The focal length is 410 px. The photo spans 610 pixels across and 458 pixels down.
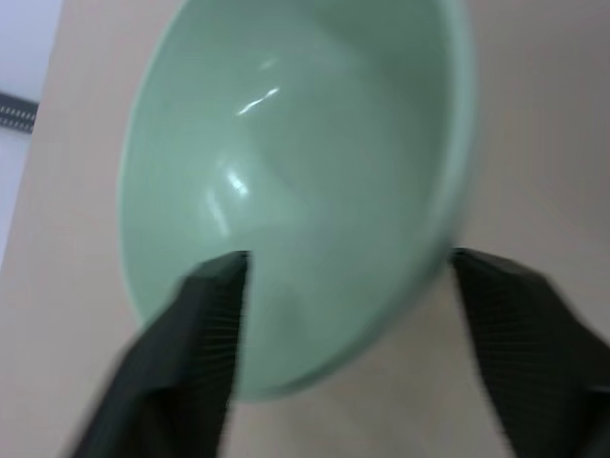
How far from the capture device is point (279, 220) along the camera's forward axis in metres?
0.16

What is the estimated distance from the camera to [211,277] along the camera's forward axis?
81mm

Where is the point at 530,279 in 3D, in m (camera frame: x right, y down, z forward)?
(0.043, 0.010, 0.076)

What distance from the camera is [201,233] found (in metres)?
0.17

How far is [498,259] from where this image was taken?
9.0cm

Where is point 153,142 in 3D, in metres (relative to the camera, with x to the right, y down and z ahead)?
(-0.065, -0.037, 0.176)

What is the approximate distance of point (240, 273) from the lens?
9.2cm

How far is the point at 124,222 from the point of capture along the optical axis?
0.17 meters

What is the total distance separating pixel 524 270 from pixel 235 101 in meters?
0.13

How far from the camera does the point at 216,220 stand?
170 mm

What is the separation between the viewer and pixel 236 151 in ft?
0.57

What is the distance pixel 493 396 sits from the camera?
0.08 metres

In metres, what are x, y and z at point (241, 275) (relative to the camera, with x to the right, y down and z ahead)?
(-0.014, 0.010, 0.093)
